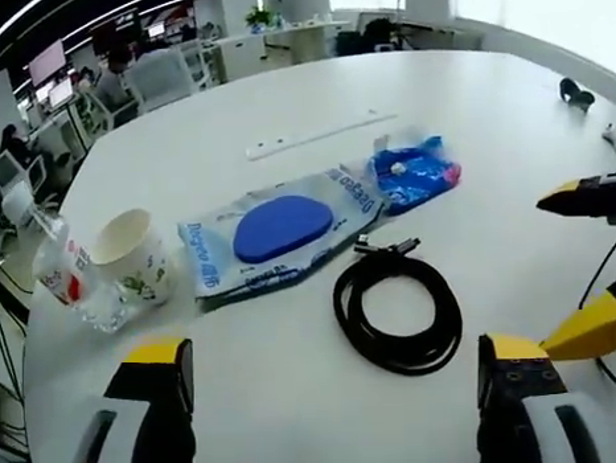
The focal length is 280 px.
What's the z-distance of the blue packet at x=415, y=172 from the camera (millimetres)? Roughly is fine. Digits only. 325
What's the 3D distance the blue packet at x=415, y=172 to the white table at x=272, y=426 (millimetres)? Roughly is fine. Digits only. 312
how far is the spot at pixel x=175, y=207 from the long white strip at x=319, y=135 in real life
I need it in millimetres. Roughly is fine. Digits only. 264
